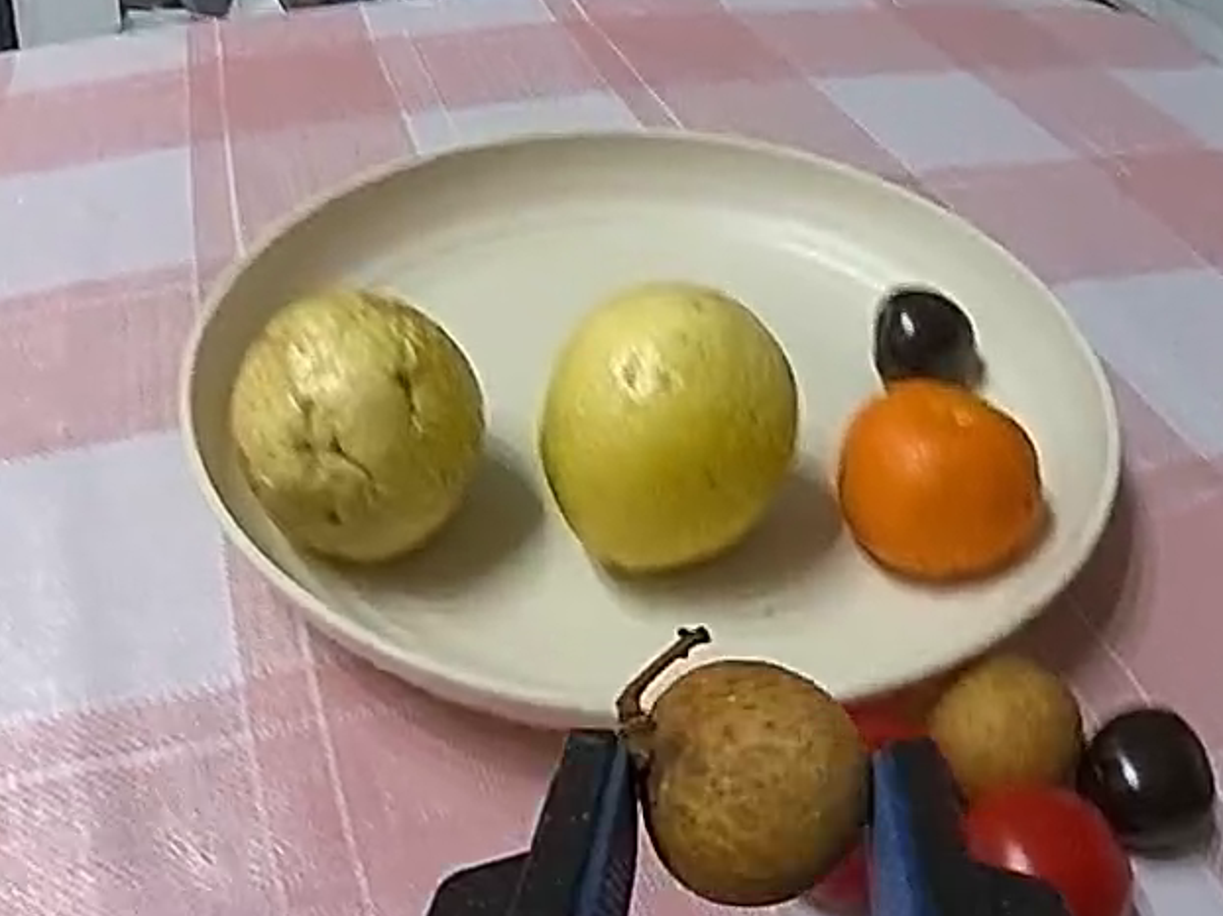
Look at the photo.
**How much jaw opening does the round yellow fruit near [667, 407] require? I need it in inches. Answer in a sentence.**
For the round yellow fruit near [667, 407], the width is 1.8 inches.

